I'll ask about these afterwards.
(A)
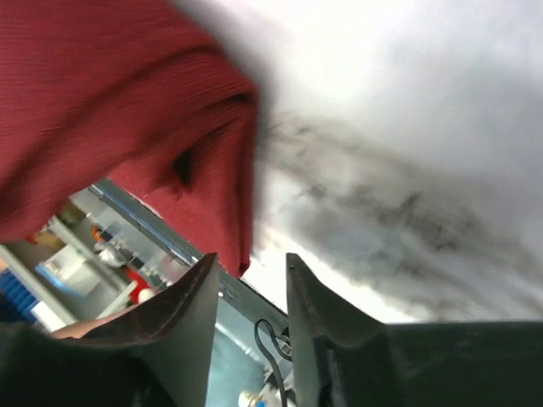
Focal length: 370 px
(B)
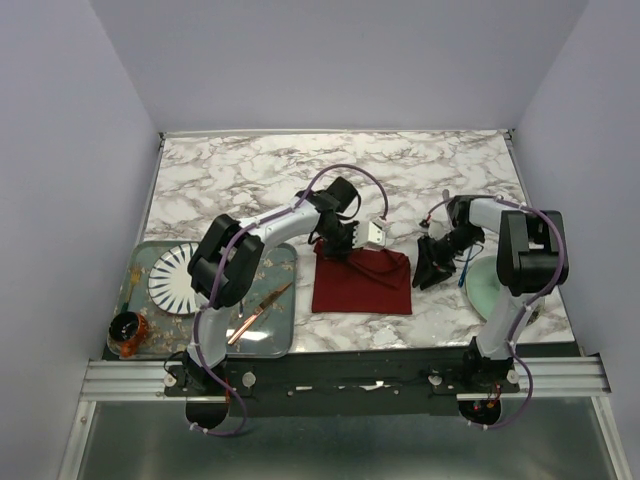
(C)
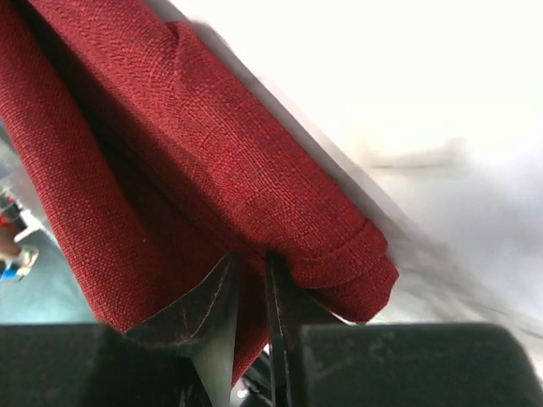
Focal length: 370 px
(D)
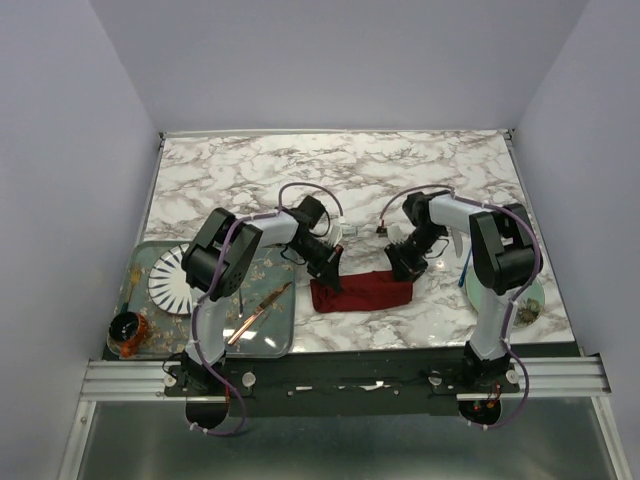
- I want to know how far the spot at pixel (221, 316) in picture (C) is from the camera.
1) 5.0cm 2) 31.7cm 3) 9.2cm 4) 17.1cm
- 3) 9.2cm
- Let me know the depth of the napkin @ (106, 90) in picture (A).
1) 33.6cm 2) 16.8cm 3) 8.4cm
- 3) 8.4cm
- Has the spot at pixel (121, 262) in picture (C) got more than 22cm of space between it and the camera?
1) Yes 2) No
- 2) No
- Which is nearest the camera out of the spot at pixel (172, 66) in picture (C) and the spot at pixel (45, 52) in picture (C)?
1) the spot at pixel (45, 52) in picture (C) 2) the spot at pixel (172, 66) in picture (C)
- 2) the spot at pixel (172, 66) in picture (C)
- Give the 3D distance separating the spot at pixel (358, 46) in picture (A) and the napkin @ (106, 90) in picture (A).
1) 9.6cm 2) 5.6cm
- 2) 5.6cm
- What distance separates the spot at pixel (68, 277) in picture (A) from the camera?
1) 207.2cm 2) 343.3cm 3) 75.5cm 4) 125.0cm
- 1) 207.2cm
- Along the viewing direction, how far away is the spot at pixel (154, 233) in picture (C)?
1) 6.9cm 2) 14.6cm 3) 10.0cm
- 2) 14.6cm
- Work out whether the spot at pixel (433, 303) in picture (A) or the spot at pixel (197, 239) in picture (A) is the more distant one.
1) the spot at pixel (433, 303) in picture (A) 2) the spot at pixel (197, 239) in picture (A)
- 2) the spot at pixel (197, 239) in picture (A)
